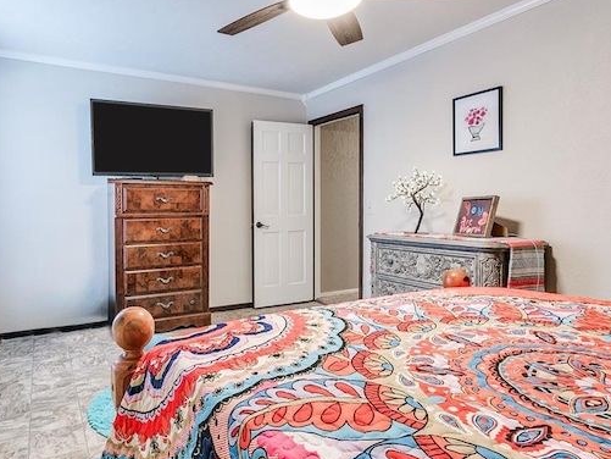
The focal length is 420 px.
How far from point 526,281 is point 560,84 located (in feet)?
3.96

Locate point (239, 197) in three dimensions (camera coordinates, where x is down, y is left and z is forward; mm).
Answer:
(-362, 737, 4629)

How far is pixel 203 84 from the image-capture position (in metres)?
4.32

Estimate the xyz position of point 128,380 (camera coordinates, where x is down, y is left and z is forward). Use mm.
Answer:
(467, 551, 1301)

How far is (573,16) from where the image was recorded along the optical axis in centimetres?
253

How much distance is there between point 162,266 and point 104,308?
2.79 feet

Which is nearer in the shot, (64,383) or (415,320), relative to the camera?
(415,320)

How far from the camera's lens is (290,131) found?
4.75m

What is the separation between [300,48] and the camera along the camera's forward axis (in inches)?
135

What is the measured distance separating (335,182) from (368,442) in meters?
4.80

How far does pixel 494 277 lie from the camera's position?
2.53 m

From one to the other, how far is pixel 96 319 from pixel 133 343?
9.99 ft

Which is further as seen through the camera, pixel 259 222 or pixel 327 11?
pixel 259 222

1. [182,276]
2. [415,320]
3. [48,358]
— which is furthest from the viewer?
[182,276]

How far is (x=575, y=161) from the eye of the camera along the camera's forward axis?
258cm

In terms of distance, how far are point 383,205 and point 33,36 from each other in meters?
3.20

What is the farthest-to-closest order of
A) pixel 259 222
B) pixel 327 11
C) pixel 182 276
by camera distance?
pixel 259 222
pixel 182 276
pixel 327 11

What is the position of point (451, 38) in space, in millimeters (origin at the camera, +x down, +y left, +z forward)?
(-1452, -1105, 3211)

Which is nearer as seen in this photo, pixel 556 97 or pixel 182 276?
pixel 556 97

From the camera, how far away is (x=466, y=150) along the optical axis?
3.19 meters

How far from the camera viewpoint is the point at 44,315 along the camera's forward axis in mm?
3660

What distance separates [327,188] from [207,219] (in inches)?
75.4

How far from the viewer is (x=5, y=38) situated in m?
3.06
